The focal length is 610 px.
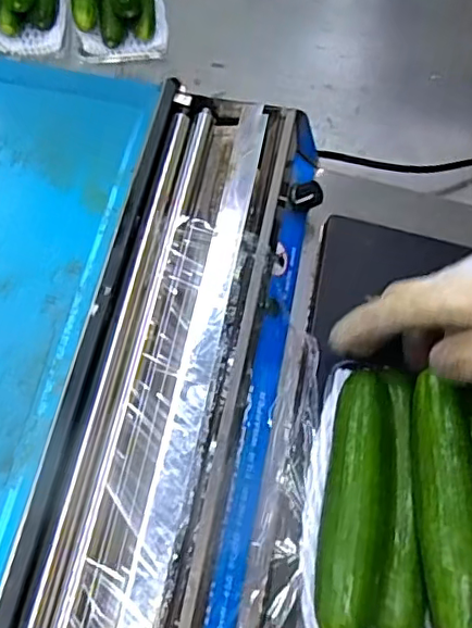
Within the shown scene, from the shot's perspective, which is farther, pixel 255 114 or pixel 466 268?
pixel 255 114

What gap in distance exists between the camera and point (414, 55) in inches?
27.65

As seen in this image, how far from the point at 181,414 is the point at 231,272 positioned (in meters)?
0.091

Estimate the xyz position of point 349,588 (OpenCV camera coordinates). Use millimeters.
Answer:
(56, 137, 315)

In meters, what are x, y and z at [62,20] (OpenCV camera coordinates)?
(-0.193, -0.327, 0.661)

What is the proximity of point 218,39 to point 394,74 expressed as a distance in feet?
0.660

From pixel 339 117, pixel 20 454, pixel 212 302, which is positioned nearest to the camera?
pixel 20 454

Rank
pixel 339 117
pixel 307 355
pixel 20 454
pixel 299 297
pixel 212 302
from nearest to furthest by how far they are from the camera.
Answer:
pixel 20 454 < pixel 212 302 < pixel 307 355 < pixel 299 297 < pixel 339 117

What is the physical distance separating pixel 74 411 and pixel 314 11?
1.940 feet

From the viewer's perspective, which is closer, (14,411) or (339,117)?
(14,411)

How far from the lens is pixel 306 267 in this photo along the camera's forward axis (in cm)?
45.6

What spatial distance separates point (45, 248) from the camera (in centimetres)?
38.0

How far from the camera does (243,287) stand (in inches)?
14.31

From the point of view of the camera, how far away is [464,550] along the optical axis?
1.020ft

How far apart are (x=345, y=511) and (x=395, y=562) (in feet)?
0.120

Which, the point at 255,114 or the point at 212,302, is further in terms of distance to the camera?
the point at 255,114

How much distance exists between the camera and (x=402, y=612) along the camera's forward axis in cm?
32.5

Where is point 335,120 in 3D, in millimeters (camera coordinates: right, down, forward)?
(104, -205, 650)

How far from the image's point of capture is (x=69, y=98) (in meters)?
0.428

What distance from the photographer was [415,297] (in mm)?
354

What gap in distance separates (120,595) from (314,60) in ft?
1.940

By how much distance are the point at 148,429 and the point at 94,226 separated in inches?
5.34

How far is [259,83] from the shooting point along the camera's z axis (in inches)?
26.60
